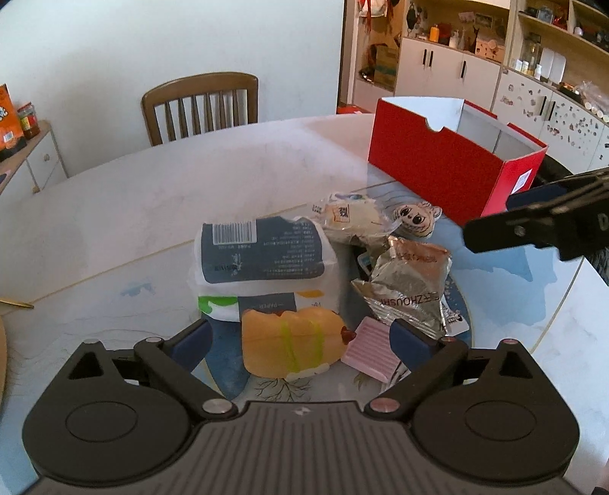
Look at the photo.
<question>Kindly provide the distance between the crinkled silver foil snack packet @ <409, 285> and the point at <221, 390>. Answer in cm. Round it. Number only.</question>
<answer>16</answer>
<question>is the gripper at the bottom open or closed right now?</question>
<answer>it's open, with a wide gap between its two fingers.</answer>
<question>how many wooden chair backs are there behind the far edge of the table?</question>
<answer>just one</answer>
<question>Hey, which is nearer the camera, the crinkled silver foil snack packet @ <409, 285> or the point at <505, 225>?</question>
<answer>point at <505, 225></answer>
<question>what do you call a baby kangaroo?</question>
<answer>a joey</answer>
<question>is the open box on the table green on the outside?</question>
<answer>no, the outside of the open box is red.</answer>
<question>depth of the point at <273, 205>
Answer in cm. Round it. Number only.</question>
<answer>35</answer>
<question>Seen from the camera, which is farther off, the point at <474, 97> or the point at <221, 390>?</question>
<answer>point at <474, 97></answer>
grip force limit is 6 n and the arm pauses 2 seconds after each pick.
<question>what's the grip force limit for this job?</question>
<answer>the grip force limit is 6 n.</answer>
